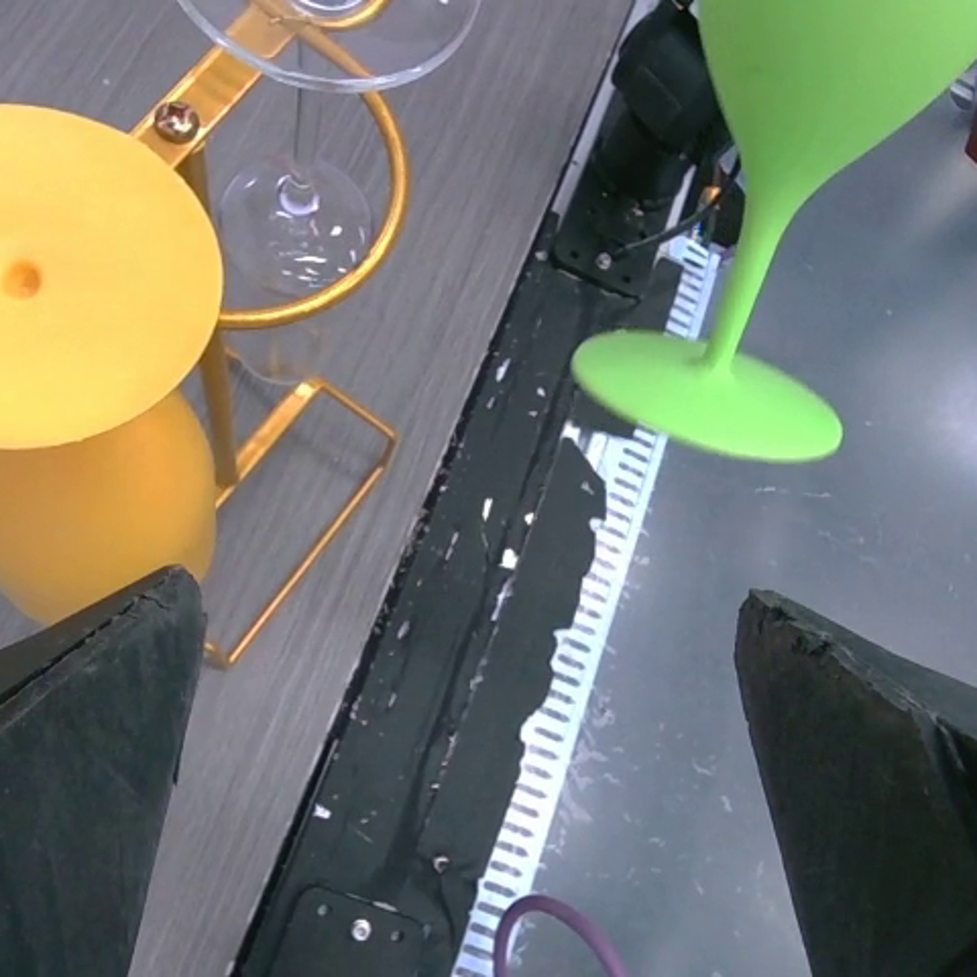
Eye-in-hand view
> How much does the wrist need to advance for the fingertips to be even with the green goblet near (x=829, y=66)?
102 millimetres.
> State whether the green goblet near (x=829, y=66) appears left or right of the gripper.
Right.
